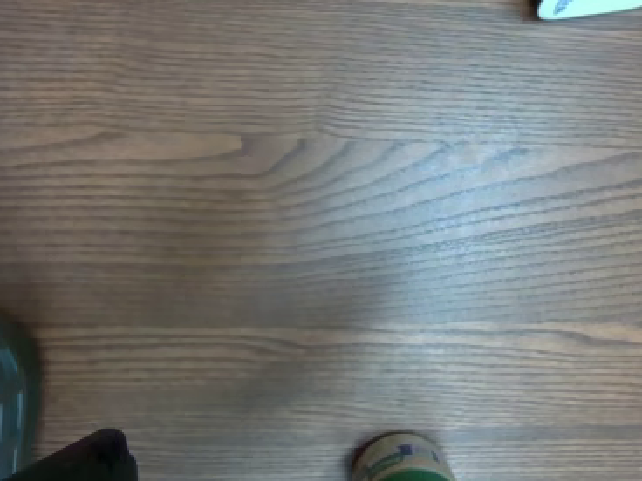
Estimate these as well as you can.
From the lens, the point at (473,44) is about 36.7 cm away.
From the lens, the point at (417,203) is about 37.0 cm away.
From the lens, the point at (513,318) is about 36.8 cm away.
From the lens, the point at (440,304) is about 37.0 cm away.
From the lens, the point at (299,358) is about 37.4 cm away.
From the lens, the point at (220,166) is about 37.4 cm away.
